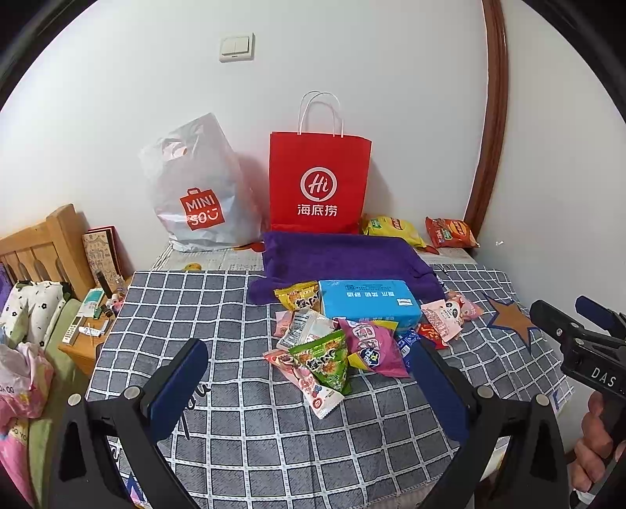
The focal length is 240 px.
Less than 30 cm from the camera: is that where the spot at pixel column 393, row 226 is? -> no
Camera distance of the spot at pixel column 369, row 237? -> 58.7 cm
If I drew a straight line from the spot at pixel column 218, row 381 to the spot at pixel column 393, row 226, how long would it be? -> 57.8 cm
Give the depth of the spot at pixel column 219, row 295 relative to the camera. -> 42.1 cm
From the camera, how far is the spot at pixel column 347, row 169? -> 51.0 cm
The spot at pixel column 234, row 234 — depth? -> 54.5 cm
